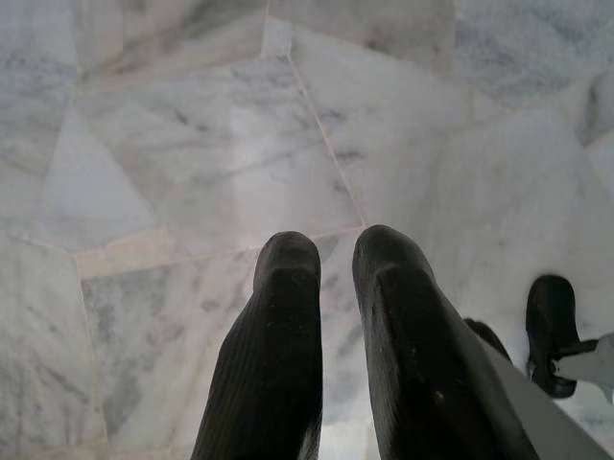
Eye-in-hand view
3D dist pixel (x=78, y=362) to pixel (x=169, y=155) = 40.5 cm
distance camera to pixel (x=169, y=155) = 67.7 cm
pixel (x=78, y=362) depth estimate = 68.6 cm
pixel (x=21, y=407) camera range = 69.3 cm
